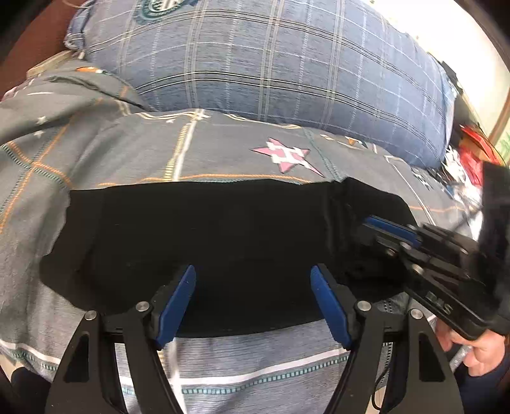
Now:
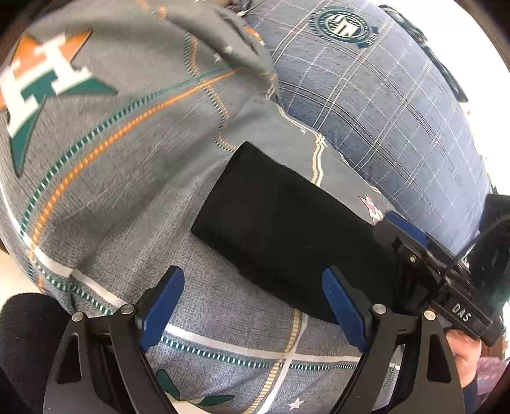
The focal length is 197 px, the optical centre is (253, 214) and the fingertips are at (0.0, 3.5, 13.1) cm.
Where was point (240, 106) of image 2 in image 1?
[81, 151]
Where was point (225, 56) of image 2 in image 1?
[45, 125]
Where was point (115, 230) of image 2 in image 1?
[29, 310]
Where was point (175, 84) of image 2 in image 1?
[12, 189]
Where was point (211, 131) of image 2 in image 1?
[53, 198]
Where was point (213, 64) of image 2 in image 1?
[39, 141]
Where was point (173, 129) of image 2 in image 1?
[19, 226]
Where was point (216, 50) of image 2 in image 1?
[34, 130]
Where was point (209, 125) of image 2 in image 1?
[47, 197]
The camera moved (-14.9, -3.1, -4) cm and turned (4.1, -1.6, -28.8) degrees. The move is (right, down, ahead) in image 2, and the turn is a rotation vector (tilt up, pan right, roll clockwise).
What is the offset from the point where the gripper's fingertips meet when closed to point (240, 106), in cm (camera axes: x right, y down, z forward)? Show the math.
In image 1: (81, 151)
Lens distortion: too large to triangulate
Estimated depth ≈ 24.5 cm
Right of the camera ≈ -1.8 cm
Down from the camera ≈ -15.1 cm
Offset = (right, down, depth) − fingertips = (-1.8, -15.1, 24.5) − (0.0, 3.5, 13.1) = (-1.8, -18.6, 11.4) cm
Between the fingers? no
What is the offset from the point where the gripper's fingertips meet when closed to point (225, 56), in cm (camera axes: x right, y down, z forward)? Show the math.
In image 1: (45, 125)
Lens distortion: too large to triangulate
Estimated depth ≈ 18.2 cm
Right of the camera ≈ -3.4 cm
Down from the camera ≈ -19.5 cm
Offset = (right, down, depth) − fingertips = (-3.4, -19.5, 18.2) − (0.0, 3.5, 13.1) = (-3.4, -23.0, 5.1) cm
Between the fingers? no
